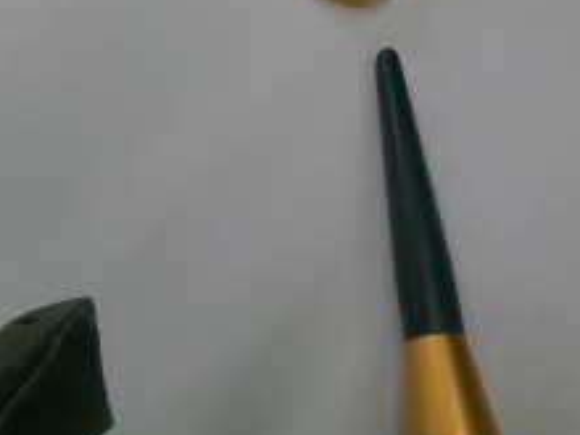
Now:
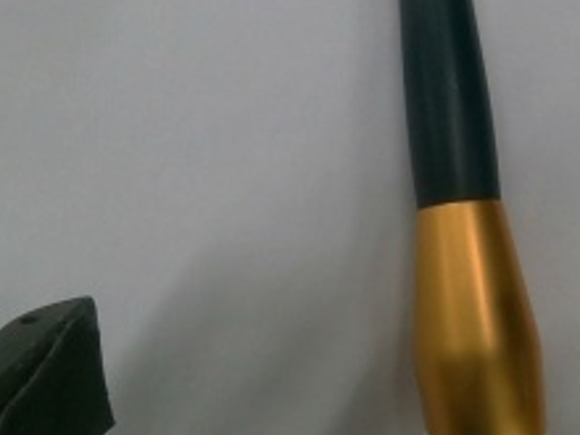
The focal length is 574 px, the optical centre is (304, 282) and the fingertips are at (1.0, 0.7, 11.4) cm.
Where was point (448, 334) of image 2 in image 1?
[430, 431]
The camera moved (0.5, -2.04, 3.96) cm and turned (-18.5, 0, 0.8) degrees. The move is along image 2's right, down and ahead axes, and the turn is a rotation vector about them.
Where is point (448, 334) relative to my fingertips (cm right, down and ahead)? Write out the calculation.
Same point in image 1: (430, 431)
Lens distortion: small
With the camera's turn undone = (430, 431) rotated by (18.5, 0, -0.8) degrees = (427, 241)
Parallax in y = 241 - 334 = -93 px
Pixels from centre = 241 - 282 = -41 px
Depth = (focal length × move down - pixels from centre × move ahead) / parallax = (574 × (-2.04) - (-41) × 3.96) / (-93) = (-1170.96 - (-162.36)) / (-93) = -1008.6 / (-93) = 10.8 cm
Right of the camera = (x - centre x) × depth / focal length = (448 - 304) × 10.8 / 574 = 2.7 cm
Down from the camera = (y - centre y) × depth / focal length = (334 - 282) × 10.8 / 574 = 1.0 cm
Offset = (right, down, depth) - fingertips = (2.7, 1.0, 10.8) - (1.0, 0.7, 11.4) = (1.7, 0.3, -0.6) cm
Between the fingers? yes
